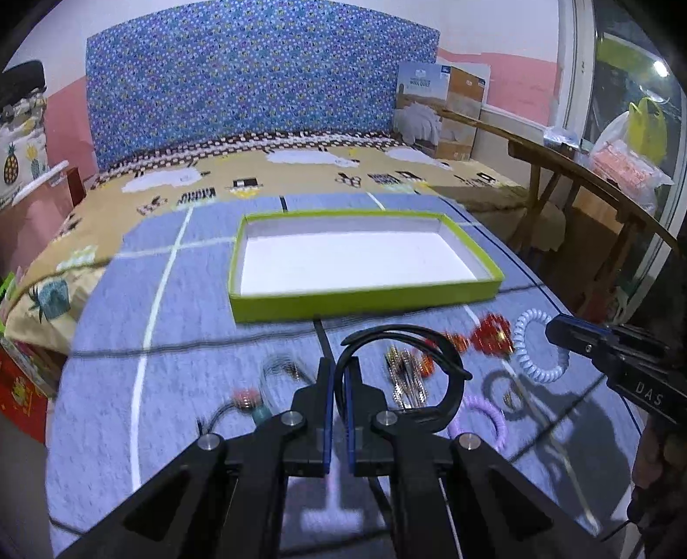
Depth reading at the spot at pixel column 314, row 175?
about 77.3 centimeters
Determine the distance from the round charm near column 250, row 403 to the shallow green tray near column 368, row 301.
about 12.7 centimeters
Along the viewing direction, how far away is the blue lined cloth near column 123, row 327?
about 19.1 centimeters
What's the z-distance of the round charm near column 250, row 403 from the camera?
about 15.8 centimeters
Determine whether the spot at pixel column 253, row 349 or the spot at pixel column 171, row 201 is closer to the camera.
the spot at pixel column 253, row 349
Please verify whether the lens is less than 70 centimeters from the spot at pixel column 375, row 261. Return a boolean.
true
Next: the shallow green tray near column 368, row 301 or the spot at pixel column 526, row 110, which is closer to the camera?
the shallow green tray near column 368, row 301
